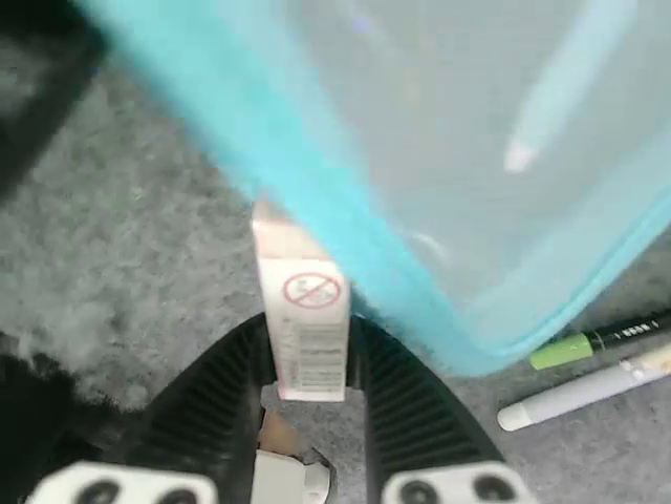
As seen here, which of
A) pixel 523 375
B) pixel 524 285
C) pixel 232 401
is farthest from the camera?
pixel 523 375

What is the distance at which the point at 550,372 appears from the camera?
229mm

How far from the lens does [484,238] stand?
0.635 ft

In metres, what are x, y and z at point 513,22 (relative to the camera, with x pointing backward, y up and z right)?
(-0.153, 0.074, 0.054)

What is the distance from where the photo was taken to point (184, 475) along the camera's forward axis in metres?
0.076

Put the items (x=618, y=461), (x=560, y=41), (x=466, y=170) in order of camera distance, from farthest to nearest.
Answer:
(x=618, y=461)
(x=466, y=170)
(x=560, y=41)

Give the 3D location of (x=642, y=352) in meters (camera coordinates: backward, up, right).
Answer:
(-0.218, -0.046, 0.136)

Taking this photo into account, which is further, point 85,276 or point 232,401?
point 85,276

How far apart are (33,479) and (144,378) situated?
0.063 m

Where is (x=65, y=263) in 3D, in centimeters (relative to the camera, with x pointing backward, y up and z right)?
(-20.8, -0.5, -12.3)

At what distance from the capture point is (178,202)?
19.1 cm

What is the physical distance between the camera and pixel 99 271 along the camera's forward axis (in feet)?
0.689

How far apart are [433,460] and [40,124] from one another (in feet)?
0.263

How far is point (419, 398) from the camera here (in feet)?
0.324

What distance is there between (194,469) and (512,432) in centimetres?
21.3

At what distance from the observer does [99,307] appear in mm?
220

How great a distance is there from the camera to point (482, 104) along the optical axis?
167mm

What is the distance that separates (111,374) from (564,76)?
0.242 metres

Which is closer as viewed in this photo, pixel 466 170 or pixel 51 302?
pixel 466 170

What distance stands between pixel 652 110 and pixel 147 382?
9.92 inches

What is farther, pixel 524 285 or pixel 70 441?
pixel 70 441

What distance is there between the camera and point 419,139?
6.82 inches

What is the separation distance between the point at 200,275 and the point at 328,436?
0.115m
